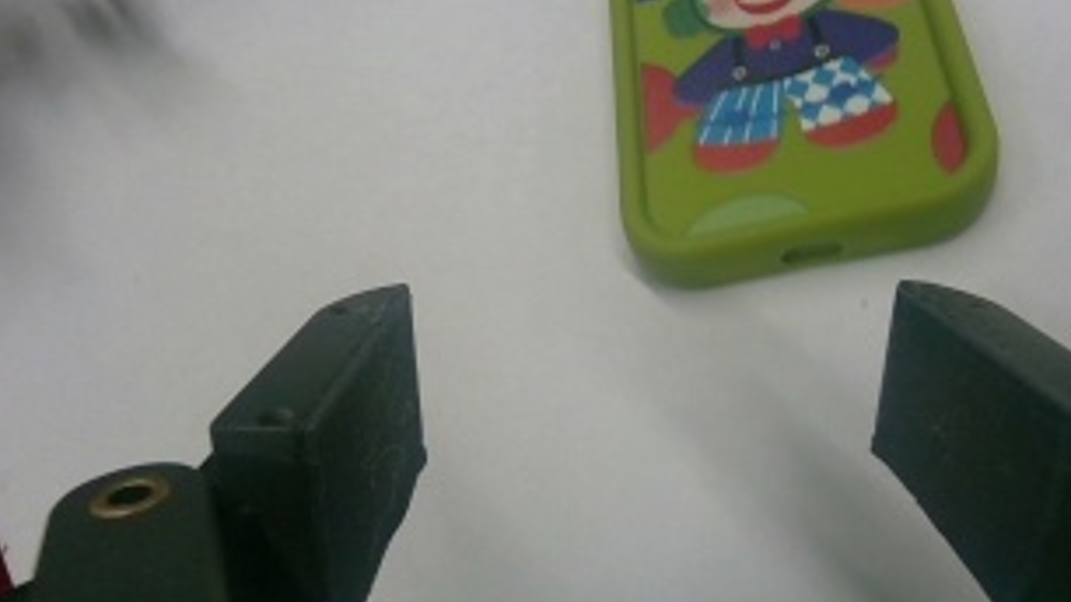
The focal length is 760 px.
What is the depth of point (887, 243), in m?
0.15
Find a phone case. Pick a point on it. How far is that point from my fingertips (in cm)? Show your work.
Where the fingertips would meet: pixel (657, 397), depth ≈ 11.2 cm
Phone case: pixel (806, 127), depth ≈ 15.9 cm
Forward = object depth - fingertip depth = 15.9 - 11.2 = 4.7 cm
Right of the fingertips ≈ 3.5 cm
Down from the fingertips ≈ -5.4 cm
Total distance = √(forward² + right² + down²) = √(4.7² + 3.5² + (-5.4)²) = 8.0 cm
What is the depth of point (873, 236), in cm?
14.8
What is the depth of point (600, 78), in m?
0.20
